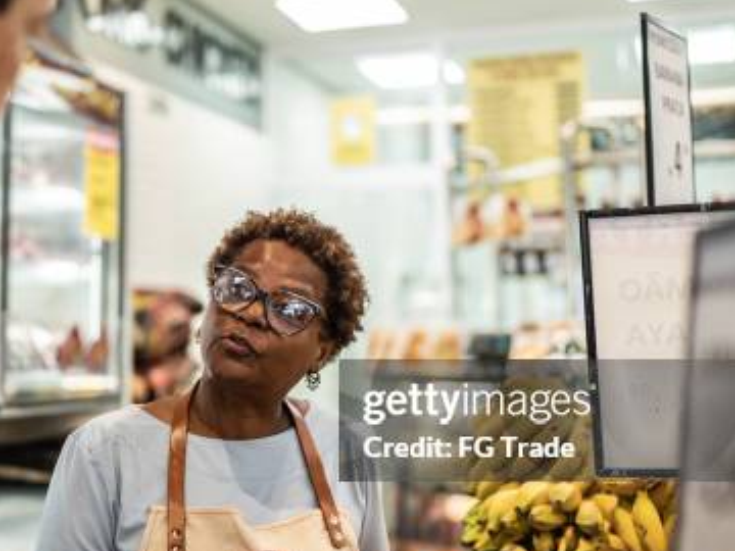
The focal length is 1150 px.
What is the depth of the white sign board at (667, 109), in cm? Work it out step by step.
Endpoints: (659, 19), (666, 205)
Physical size ≈ 36.5 cm
Size in the image = sqrt((666 - 659)^2 + (205 - 19)^2) = 186 px
Depth = focal length * physical size / size in the image = 1150 * 36.5 / 186 = 225.7 cm
